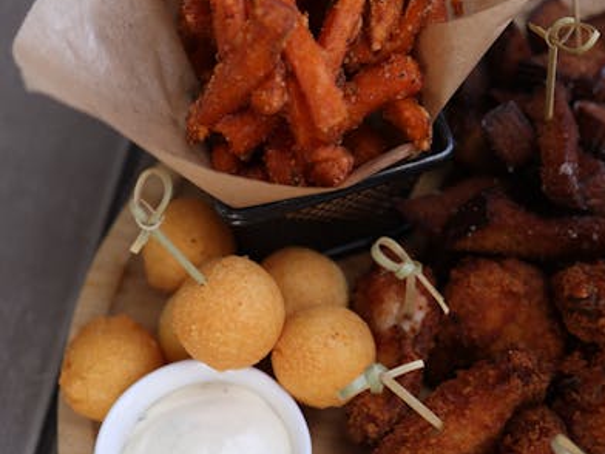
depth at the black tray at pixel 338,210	0.545 meters
